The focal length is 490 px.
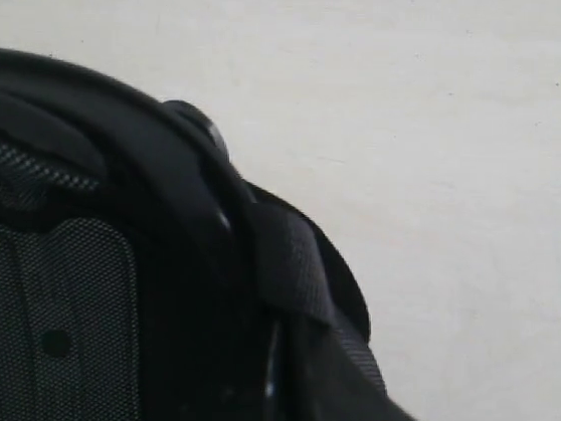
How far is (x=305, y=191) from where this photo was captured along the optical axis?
28.1 cm

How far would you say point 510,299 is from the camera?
27.0 cm

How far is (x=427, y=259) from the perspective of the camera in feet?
0.898

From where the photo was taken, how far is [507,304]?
0.882ft

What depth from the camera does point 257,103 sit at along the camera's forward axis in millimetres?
293

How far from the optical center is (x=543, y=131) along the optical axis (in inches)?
11.58

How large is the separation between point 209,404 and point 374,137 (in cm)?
23.8

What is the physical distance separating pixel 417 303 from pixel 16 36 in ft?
0.916

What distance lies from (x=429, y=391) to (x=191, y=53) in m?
0.233

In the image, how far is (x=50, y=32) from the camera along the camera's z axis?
30.0 centimetres

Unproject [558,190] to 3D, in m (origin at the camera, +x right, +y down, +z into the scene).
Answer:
(0.161, -0.012, 0.286)

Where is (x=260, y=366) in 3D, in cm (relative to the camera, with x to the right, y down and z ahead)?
(-0.3, 2.6, 8.4)

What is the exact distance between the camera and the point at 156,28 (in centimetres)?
30.3

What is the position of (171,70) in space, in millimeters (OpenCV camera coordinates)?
(-65, -84, 296)

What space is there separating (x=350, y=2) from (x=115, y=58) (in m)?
0.149

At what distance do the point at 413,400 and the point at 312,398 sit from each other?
0.204m

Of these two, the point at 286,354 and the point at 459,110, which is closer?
the point at 286,354

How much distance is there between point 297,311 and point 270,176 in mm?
184

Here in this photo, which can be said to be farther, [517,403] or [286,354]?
[517,403]

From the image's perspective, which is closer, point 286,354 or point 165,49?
point 286,354

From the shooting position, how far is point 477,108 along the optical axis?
297mm
